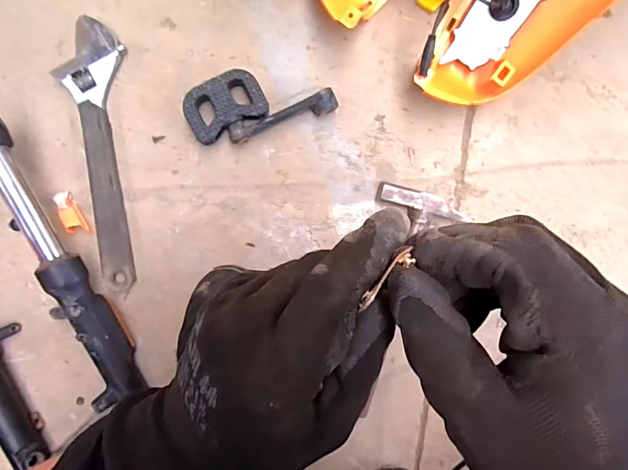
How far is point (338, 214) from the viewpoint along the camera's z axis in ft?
1.597

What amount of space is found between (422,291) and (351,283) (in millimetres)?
27

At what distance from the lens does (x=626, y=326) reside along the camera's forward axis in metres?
0.126

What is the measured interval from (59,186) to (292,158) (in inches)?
10.50

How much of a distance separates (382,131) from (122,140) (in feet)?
0.979

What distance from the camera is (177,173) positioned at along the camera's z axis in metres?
0.474

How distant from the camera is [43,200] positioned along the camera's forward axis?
464 millimetres

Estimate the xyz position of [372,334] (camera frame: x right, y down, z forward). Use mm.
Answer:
(25, 42, 174)

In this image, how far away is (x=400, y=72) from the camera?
19.03 inches

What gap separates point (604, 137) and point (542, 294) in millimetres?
497

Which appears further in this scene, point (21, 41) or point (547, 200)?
point (547, 200)

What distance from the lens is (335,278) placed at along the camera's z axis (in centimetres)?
15.2

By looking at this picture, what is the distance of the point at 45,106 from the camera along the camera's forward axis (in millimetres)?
458

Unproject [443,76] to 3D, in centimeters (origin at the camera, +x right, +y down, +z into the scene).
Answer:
(15.1, -18.6, 48.2)

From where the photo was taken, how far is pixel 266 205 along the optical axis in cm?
47.9

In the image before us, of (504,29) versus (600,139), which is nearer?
(504,29)

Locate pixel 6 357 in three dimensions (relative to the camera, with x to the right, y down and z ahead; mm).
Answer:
(-353, 140, 474)

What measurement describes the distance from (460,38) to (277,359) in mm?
450

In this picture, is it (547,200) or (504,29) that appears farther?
(547,200)

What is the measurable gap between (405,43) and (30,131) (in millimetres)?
437

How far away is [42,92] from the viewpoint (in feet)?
1.497
